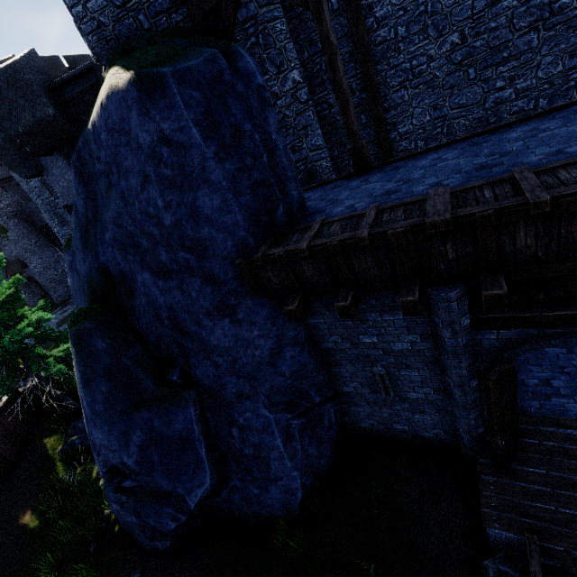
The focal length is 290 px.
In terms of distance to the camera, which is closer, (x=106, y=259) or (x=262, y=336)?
(x=262, y=336)

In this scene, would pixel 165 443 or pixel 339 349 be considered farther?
pixel 165 443

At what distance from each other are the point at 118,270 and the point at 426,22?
33.7 feet

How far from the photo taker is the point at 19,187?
4016 centimetres

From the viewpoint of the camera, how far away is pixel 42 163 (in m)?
9.81

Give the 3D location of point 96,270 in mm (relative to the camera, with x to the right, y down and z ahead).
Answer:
(-5058, -488, 7617)

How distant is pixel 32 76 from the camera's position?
7.22 meters

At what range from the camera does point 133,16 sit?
7.36 m

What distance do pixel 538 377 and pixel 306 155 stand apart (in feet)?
28.0

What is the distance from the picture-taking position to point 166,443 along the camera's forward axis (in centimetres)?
672

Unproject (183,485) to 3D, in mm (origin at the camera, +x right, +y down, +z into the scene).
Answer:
(-2440, 4577, 6703)

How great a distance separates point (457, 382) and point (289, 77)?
29.0 ft

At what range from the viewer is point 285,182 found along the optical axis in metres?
5.98

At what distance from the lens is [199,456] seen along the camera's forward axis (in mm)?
6652

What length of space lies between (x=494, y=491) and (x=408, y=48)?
10739mm

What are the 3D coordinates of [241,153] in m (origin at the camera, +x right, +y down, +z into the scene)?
(-0.92, -2.63, 5.62)

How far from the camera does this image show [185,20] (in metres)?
7.48

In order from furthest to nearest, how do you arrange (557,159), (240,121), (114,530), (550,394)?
(114,530), (550,394), (240,121), (557,159)

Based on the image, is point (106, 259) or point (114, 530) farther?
point (114, 530)

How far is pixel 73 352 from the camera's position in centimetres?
695

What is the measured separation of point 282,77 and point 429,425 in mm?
9877

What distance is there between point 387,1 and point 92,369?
39.4 feet

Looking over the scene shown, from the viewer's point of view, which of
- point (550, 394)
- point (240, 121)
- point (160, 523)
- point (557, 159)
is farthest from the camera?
point (160, 523)
